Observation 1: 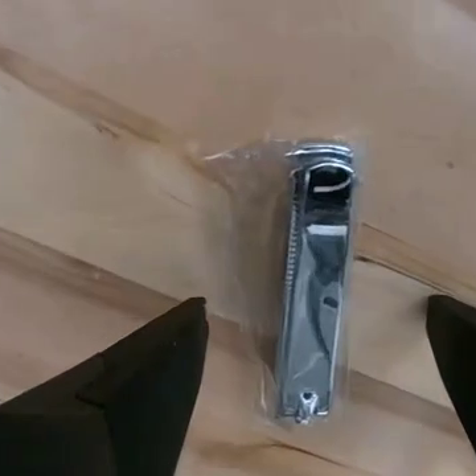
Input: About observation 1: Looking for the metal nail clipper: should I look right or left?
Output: right
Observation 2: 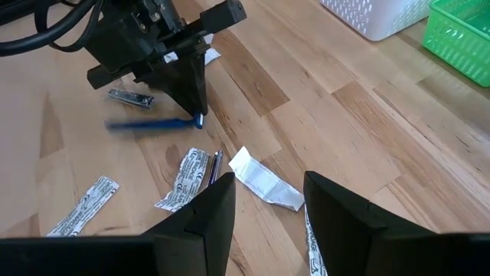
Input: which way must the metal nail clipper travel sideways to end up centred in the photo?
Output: right
